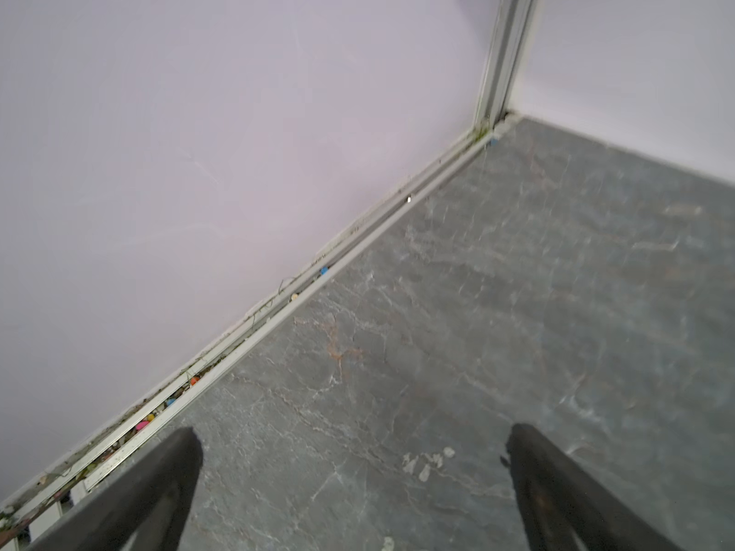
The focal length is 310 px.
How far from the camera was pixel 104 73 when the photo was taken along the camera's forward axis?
158mm

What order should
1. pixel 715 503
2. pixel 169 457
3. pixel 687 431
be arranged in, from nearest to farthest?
pixel 169 457 → pixel 715 503 → pixel 687 431

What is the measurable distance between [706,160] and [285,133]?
46.2 cm

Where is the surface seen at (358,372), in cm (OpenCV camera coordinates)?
(-0.8, 7.4, 25.5)

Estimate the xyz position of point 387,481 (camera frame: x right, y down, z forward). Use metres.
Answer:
(0.012, 0.129, 0.211)

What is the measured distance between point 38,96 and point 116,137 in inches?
1.39

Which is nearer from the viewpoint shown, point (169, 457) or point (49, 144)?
point (169, 457)

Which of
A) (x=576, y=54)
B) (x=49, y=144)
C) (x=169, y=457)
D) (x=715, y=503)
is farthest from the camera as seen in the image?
(x=576, y=54)

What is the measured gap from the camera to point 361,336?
0.894 ft

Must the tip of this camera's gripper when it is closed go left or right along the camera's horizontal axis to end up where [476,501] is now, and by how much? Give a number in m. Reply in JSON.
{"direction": "right", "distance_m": 0.075}

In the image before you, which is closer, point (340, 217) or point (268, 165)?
point (268, 165)

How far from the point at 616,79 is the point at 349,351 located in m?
0.442

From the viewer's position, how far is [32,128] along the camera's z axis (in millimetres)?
147

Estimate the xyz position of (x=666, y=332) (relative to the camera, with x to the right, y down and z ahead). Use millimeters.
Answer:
(237, 42, 263)

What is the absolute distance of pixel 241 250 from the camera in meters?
0.284

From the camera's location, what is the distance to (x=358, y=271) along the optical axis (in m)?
0.314

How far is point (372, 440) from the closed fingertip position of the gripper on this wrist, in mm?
145

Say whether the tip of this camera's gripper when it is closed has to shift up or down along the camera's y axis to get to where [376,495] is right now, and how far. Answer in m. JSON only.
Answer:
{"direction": "down", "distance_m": 0.086}

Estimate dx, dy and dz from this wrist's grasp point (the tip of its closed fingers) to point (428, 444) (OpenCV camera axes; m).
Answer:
(0.049, 0.061, 0.129)

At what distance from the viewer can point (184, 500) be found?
0.282 ft

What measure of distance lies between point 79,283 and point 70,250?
0.077ft

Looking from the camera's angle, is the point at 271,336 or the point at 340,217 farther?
the point at 340,217

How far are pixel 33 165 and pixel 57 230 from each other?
3.7 centimetres

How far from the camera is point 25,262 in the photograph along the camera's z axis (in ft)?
0.559

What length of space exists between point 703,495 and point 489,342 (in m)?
0.140

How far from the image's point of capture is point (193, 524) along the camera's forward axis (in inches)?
7.89

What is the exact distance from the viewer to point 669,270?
297 mm
